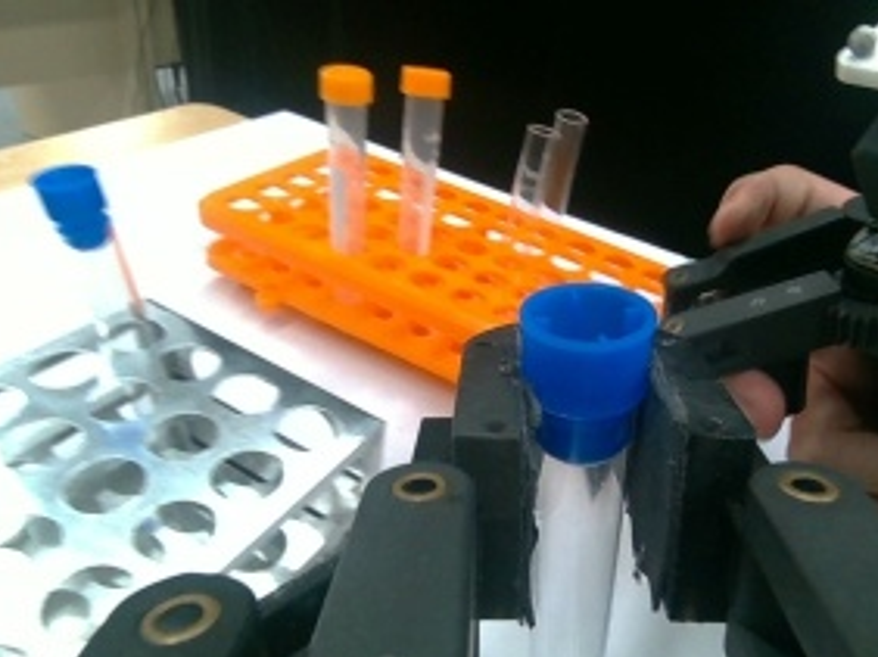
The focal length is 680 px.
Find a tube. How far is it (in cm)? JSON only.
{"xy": [424, 82], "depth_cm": 30.0}
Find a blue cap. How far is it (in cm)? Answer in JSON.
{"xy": [583, 319], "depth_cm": 10.5}
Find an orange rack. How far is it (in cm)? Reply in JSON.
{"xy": [415, 303], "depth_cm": 30.6}
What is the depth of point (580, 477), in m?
0.099
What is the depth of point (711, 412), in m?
0.083
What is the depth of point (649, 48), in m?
1.008
